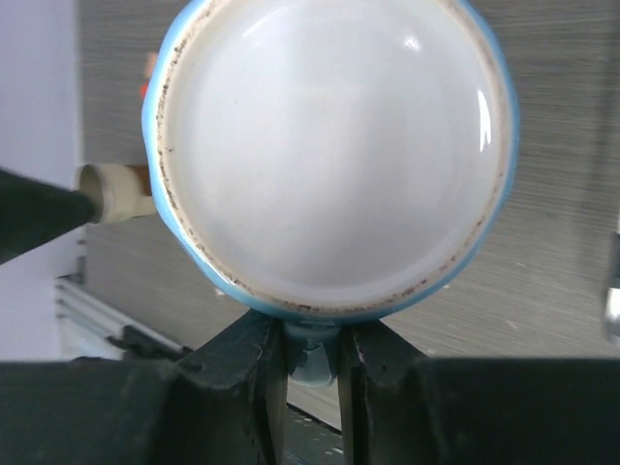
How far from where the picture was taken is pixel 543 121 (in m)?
0.30

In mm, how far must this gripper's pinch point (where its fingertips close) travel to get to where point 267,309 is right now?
60

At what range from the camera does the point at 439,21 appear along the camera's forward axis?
78 millimetres

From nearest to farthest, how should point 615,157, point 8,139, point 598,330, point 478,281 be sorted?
point 615,157 < point 598,330 < point 478,281 < point 8,139

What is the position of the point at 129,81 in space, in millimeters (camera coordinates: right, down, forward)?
(-242, -202, 568)

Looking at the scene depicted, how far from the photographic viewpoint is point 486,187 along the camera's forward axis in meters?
0.08

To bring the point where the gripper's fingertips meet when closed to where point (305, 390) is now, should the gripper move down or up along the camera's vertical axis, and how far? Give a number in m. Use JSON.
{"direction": "down", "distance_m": 0.158}

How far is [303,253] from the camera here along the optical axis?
8.7 centimetres

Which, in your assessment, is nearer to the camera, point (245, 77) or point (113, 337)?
point (245, 77)

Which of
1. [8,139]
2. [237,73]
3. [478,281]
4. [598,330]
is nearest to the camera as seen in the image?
[237,73]

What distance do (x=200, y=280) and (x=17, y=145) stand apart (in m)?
0.38

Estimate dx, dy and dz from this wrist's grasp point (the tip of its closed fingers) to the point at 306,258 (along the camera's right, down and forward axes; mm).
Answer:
(-2, -15, -62)

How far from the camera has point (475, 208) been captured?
85mm

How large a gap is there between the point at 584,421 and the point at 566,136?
32.0cm

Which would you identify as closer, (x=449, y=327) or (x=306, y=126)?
(x=306, y=126)

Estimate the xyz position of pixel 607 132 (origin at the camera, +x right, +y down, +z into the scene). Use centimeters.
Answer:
(20.3, -6.8, 27.8)

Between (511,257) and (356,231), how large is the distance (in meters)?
0.28

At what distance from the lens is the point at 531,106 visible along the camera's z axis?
30.2 cm

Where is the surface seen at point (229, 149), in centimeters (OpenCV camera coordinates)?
(-1.6, -1.6, 8.3)

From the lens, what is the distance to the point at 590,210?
0.29m

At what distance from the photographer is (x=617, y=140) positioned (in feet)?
0.91

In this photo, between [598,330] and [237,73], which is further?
[598,330]

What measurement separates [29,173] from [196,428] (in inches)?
30.74

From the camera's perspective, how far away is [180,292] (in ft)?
1.88

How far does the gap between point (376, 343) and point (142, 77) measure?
0.56 meters

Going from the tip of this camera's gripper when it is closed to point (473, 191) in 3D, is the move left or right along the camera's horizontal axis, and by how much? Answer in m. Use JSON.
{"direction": "right", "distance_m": 0.032}
